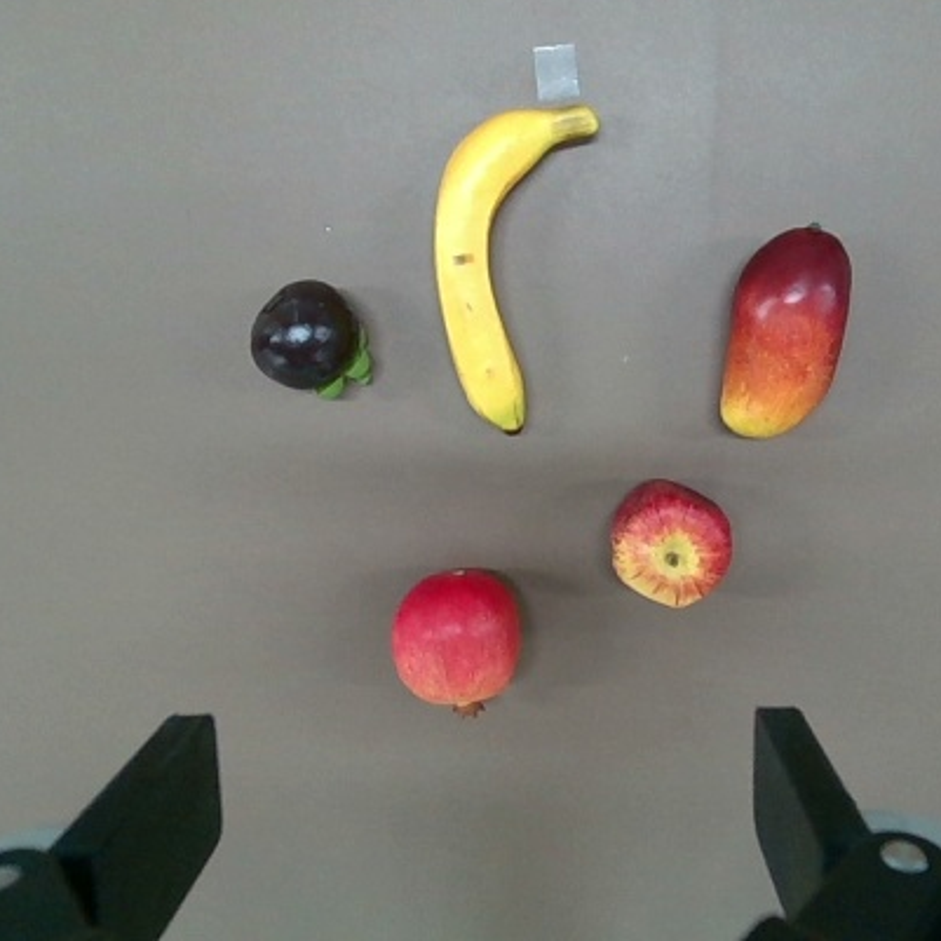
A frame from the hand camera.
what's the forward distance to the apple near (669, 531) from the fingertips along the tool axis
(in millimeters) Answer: Measured along the approach axis, the fingertips are short of the apple near (669, 531) by 342 mm.
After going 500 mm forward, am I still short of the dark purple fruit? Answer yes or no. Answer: No.
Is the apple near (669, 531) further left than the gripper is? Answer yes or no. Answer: No.
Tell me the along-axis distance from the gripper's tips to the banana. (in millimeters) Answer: The approach-axis offset between the TCP and the banana is 351 mm.
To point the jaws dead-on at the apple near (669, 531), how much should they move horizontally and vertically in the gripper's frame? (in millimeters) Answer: To line the gripper up with the apple near (669, 531) in its own frame, it should move 77 mm to the right and 48 mm down.
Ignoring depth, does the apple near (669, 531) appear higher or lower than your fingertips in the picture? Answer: In the picture, the apple near (669, 531) appears higher than the fingertips.
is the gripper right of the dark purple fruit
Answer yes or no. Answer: Yes.
